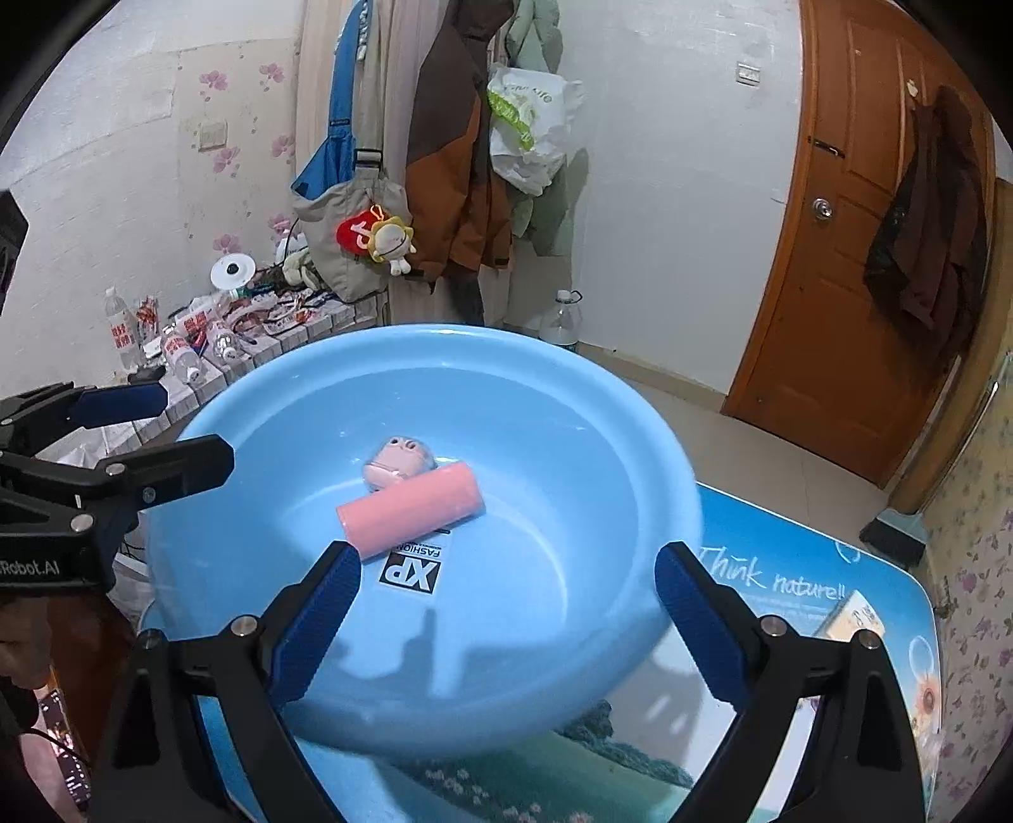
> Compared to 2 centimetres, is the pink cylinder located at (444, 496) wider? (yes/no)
yes
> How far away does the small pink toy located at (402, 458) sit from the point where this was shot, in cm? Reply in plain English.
In camera coordinates, the small pink toy located at (402, 458) has a depth of 24.9 centimetres.
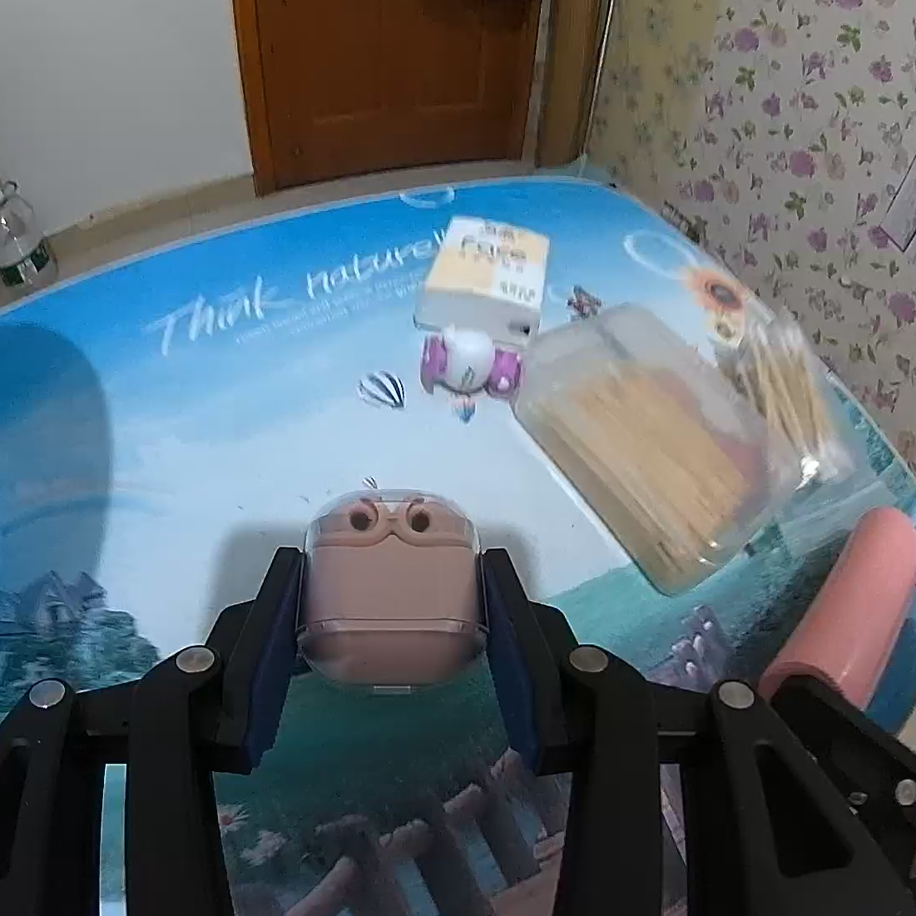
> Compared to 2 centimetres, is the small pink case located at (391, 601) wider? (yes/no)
yes
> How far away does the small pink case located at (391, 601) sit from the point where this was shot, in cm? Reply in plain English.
In camera coordinates, the small pink case located at (391, 601) has a depth of 9.8 centimetres.
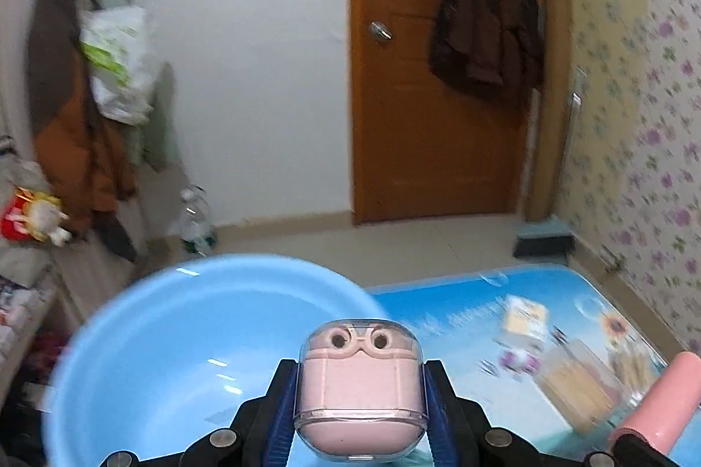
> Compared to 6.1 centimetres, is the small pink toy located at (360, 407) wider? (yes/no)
no
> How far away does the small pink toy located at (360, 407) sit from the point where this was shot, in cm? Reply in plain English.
In camera coordinates, the small pink toy located at (360, 407) has a depth of 9.6 centimetres.
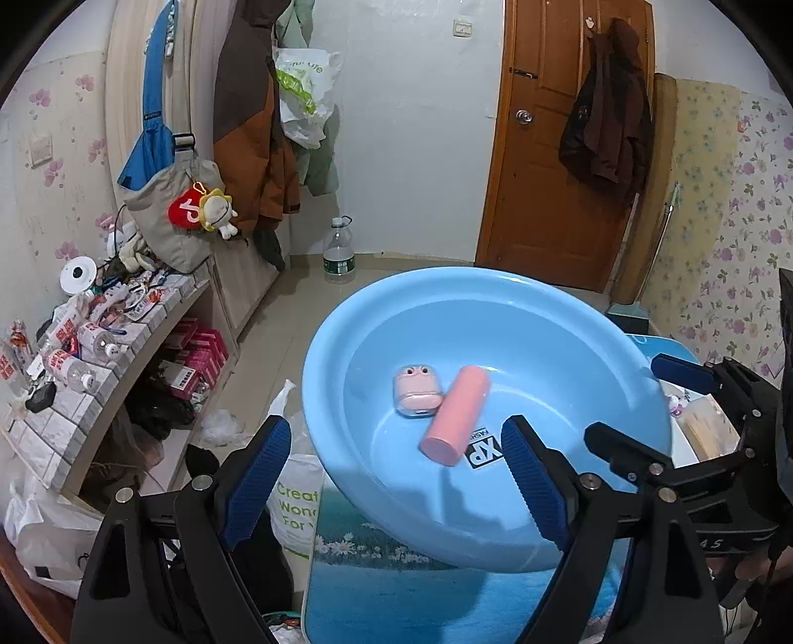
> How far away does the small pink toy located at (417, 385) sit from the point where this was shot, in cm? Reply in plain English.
In camera coordinates, the small pink toy located at (417, 385) has a depth of 25.0 centimetres.
